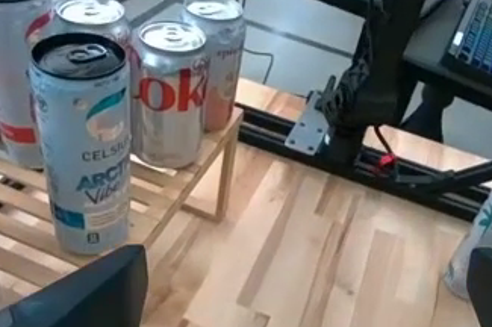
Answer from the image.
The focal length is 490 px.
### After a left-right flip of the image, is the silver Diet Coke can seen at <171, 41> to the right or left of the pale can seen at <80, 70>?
left

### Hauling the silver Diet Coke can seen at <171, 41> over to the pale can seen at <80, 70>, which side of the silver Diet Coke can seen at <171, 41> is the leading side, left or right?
left

